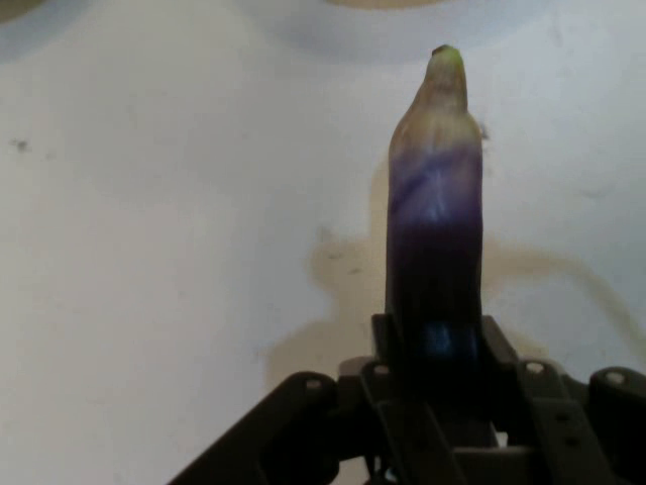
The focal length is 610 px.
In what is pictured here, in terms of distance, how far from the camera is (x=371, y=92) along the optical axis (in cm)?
28.9

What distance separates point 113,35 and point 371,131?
143 millimetres

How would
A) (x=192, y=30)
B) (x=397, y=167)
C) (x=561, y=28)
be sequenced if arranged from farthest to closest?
1. (x=192, y=30)
2. (x=561, y=28)
3. (x=397, y=167)

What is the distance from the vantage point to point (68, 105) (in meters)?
0.326

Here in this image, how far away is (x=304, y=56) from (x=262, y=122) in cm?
3.8

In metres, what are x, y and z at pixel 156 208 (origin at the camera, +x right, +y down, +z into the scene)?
(-0.087, -0.017, 0.321)

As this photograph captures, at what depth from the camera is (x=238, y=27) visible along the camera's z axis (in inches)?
11.82

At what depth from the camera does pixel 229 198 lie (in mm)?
311

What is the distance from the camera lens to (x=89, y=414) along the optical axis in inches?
13.37

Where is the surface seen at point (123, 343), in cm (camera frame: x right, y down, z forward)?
(-10.7, 5.4, 33.0)

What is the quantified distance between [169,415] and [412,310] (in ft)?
0.694

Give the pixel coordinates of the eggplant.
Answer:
(436, 202)

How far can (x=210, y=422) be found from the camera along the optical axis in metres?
0.322

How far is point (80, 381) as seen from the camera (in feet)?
1.113

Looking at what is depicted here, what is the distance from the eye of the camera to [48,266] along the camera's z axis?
33.9 centimetres

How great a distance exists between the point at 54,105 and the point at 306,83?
0.139m

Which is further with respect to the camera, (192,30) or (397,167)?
(192,30)

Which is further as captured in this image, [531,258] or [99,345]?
[99,345]
